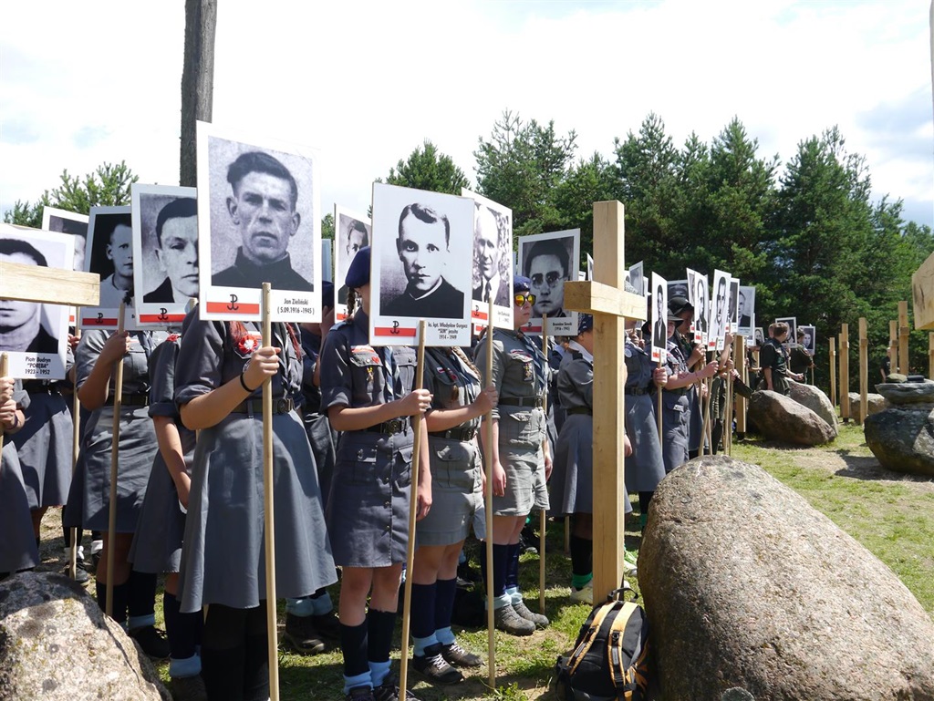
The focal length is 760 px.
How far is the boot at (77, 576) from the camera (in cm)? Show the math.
Edge pixels: (63, 566), (89, 579)
Real size ~ 16.2 cm
Size in the image = sqrt((89 - 63)**2 + (579 - 566)**2) = 29 px
Depth = focal length * real size / size in the image = 760 * 16.2 / 29 = 424.6 cm
